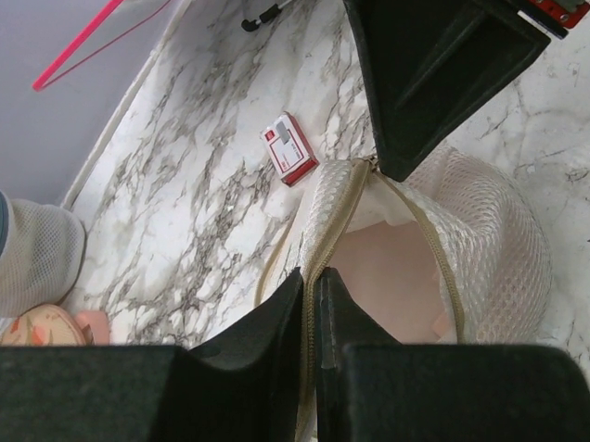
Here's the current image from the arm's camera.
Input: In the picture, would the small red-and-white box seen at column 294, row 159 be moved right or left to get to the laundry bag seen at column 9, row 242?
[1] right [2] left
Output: 2
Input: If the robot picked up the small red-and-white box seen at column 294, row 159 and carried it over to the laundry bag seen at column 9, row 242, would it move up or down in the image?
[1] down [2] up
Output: 1
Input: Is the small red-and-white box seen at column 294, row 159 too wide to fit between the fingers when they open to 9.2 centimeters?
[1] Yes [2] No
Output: 2
